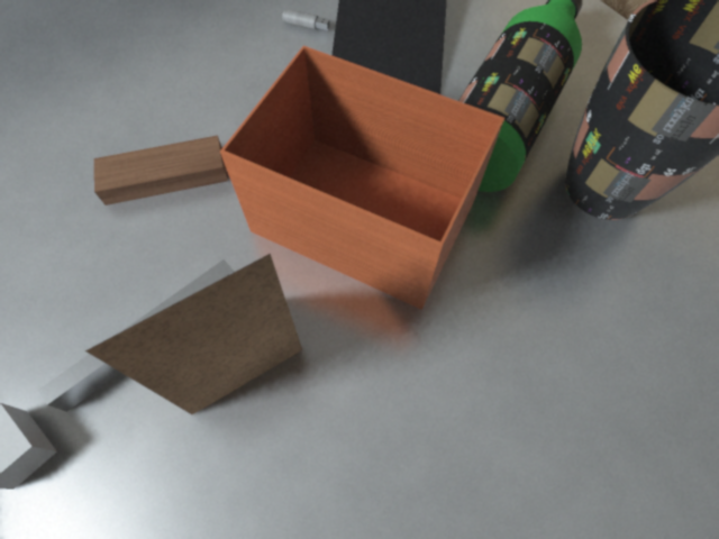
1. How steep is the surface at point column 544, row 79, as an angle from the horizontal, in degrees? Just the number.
35
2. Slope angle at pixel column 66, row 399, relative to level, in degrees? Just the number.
89
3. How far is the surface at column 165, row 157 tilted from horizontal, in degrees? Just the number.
0
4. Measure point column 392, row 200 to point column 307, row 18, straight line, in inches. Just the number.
8.5
